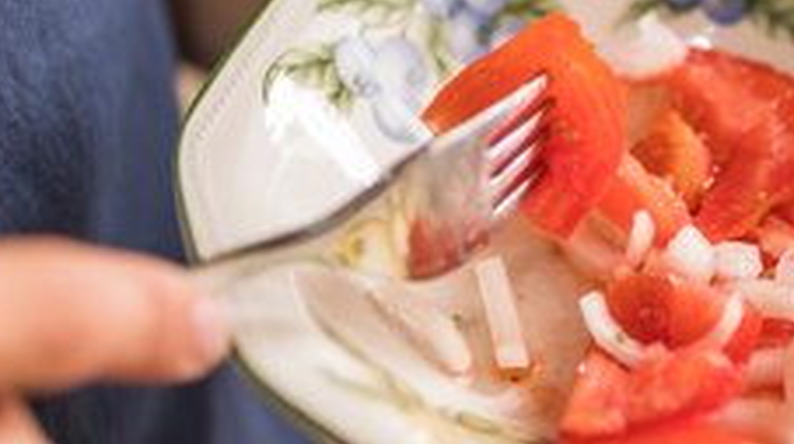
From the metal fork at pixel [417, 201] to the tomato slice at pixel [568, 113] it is 44 mm.
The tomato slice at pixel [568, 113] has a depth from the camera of 656 mm.
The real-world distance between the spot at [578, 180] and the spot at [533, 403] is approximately 48 mm.
